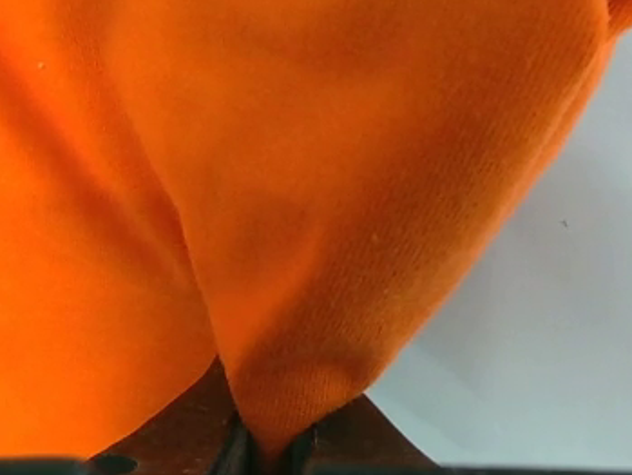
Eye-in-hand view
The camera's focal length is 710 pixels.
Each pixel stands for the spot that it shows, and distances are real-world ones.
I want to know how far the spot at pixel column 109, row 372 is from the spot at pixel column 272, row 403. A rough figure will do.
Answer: around 141 mm
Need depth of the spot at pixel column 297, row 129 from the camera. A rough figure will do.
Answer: around 123 mm
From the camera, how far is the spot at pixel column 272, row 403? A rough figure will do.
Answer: around 94 mm
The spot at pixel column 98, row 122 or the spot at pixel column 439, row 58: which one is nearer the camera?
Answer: the spot at pixel column 439, row 58
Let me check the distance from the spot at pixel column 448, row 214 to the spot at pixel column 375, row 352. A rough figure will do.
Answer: around 22 mm
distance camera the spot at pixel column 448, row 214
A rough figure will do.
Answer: around 100 mm
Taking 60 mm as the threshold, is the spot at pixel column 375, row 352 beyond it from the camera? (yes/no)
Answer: yes
